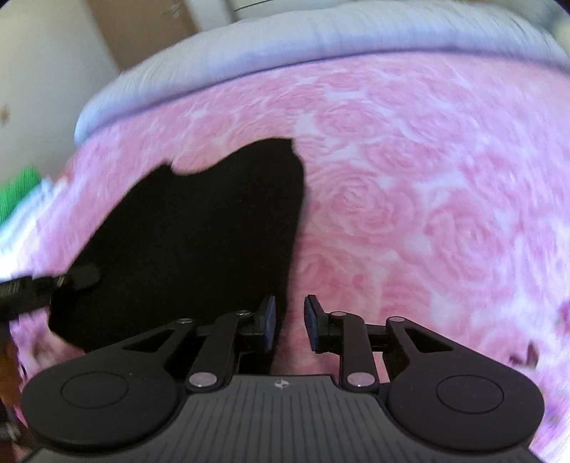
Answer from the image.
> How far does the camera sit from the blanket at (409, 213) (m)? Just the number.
0.25
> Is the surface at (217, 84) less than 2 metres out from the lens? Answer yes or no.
yes
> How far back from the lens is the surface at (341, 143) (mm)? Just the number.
354
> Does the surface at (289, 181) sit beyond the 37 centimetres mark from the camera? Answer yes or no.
no
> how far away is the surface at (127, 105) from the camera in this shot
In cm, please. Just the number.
75
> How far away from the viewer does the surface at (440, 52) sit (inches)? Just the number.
21
